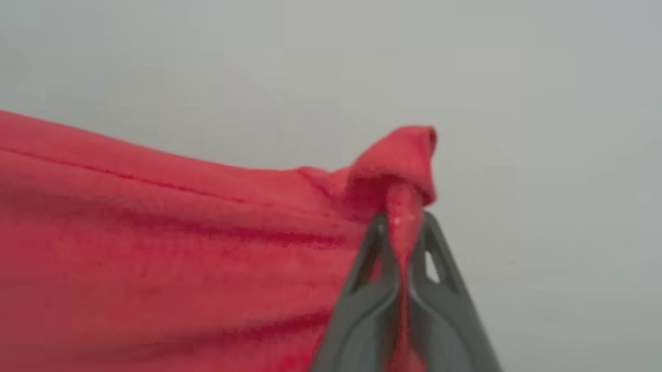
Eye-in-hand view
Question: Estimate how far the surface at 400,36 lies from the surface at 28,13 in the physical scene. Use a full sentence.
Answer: The straight-line distance between the surface at 28,13 and the surface at 400,36 is 12.9 in.

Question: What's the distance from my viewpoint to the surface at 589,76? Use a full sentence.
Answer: The estimated depth of the surface at 589,76 from the camera is 13.2 in.

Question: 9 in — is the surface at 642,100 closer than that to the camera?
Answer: no

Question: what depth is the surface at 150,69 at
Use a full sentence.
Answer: In this image, the depth of the surface at 150,69 is roughly 16.8 in.

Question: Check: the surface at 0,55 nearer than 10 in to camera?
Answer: no

